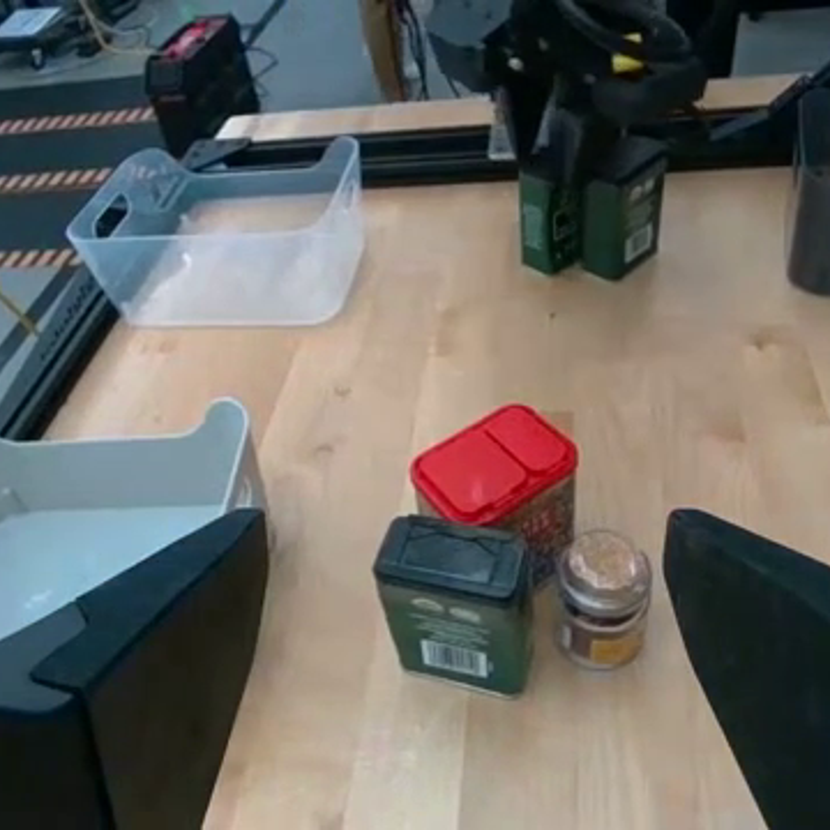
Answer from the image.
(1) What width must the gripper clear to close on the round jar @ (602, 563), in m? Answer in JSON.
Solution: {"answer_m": 0.035}
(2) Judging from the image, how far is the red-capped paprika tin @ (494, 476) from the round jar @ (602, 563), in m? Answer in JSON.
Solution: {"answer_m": 0.056}
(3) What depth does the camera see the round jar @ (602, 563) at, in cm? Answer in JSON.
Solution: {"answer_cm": 30.3}
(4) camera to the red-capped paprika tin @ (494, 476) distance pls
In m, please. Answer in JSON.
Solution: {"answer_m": 0.315}
